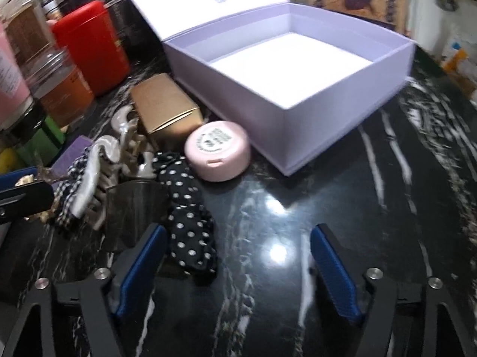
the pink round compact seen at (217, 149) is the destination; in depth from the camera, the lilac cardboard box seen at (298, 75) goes closer
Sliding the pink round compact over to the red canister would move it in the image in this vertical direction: up.
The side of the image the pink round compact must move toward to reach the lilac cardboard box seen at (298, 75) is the right.
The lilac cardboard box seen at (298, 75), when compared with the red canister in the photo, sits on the right.
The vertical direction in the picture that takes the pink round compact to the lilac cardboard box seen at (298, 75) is up.
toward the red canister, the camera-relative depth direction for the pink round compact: farther
